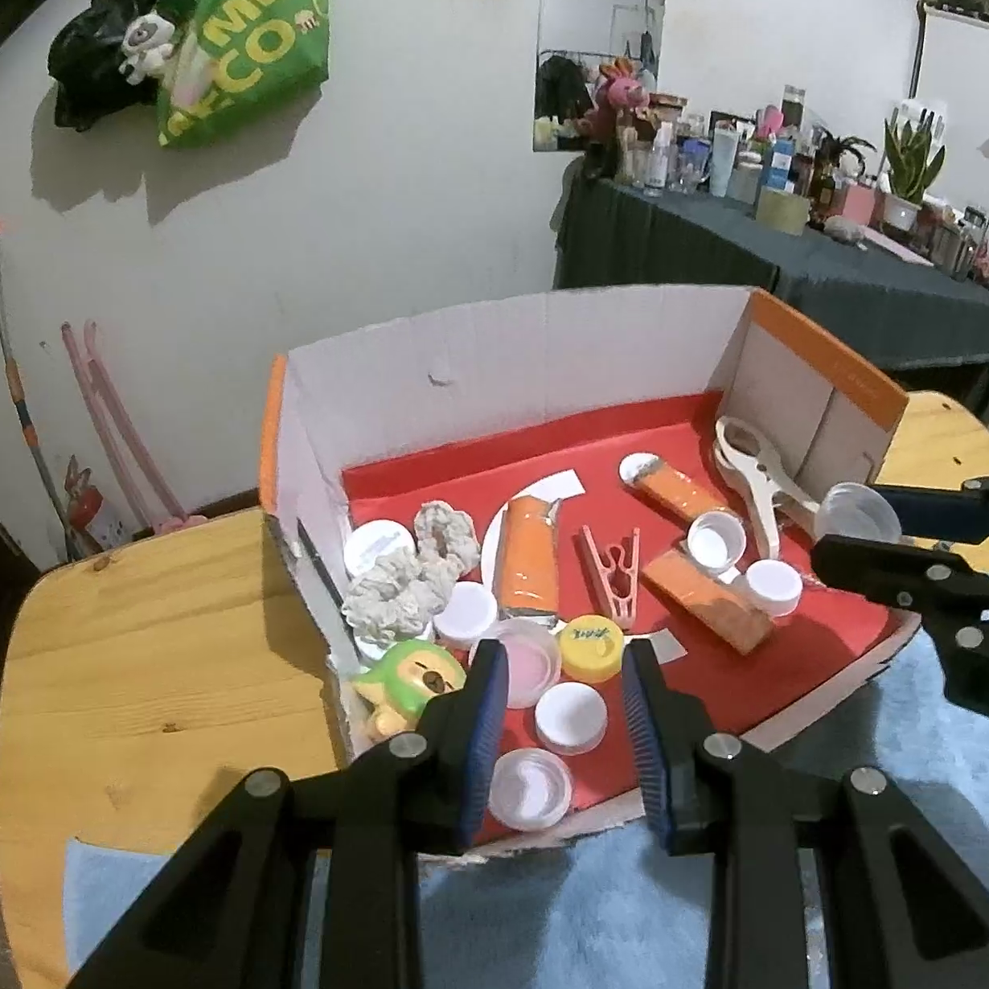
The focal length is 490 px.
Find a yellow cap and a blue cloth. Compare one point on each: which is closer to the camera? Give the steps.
Yellow cap: at (592, 643), depth ≈ 20.2 cm
Blue cloth: at (596, 926), depth ≈ 13.7 cm
Depths: 13.7 < 20.2
Closer: blue cloth
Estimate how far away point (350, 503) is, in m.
0.256
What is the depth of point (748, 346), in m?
0.284
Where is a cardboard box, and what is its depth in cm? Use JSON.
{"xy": [404, 385], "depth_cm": 22.6}
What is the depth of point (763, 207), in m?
0.673
